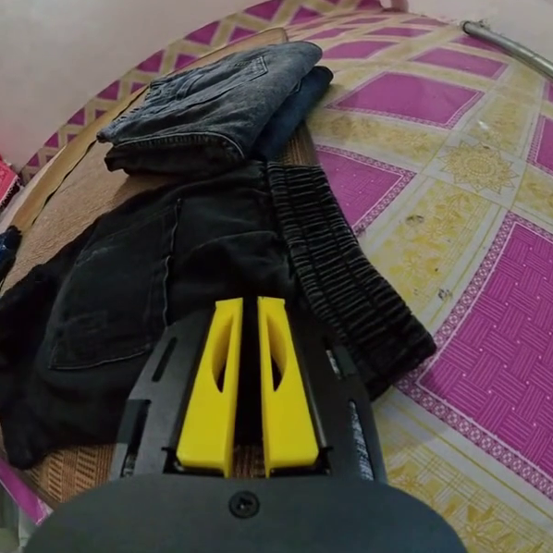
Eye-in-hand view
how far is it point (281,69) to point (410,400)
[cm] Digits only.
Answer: 43.3
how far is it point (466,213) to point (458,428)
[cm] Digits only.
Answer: 18.1
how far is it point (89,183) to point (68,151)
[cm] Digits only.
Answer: 128.8
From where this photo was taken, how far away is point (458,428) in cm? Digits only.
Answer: 12.4
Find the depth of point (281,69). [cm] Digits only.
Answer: 32.6
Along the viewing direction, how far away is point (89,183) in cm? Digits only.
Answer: 64.1
